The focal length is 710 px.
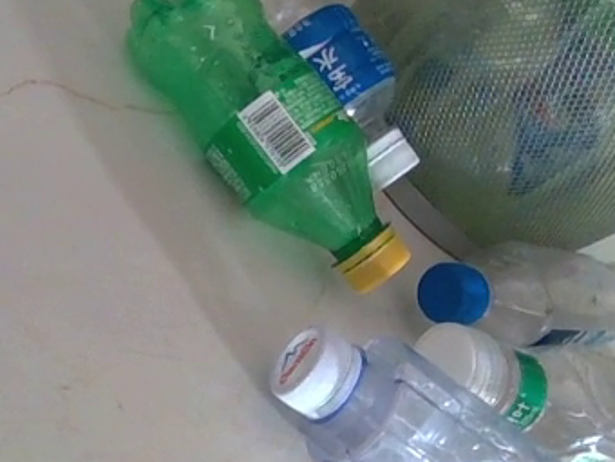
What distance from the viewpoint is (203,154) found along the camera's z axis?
31.3 centimetres

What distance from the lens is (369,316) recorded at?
0.347 meters

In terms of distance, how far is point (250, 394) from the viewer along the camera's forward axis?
27.2 cm

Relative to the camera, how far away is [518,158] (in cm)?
37.5

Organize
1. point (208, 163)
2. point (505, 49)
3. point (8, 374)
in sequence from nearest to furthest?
point (8, 374)
point (208, 163)
point (505, 49)

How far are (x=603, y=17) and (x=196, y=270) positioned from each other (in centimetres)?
21.0

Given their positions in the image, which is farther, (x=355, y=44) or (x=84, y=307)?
(x=355, y=44)

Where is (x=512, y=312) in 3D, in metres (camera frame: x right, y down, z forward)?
(0.099, 0.040, 0.355)

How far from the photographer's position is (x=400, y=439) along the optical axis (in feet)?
0.822

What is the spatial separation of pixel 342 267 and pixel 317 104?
0.071m

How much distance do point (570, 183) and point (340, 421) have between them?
200 millimetres

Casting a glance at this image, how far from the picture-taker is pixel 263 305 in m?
0.301

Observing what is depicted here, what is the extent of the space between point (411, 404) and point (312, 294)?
0.282 feet

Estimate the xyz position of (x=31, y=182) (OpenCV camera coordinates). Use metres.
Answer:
(-0.101, -0.018, 0.252)

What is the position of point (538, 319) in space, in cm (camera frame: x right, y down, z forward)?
(11.2, 4.3, 35.7)

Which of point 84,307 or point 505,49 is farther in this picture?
point 505,49

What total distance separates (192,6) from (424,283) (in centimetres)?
16.9

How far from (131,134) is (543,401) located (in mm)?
215

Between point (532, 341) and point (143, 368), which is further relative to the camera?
point (532, 341)

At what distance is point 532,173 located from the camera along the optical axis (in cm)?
37.9

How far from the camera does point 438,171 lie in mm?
394

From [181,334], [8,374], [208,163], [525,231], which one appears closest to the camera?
[8,374]

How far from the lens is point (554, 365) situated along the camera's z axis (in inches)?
13.30
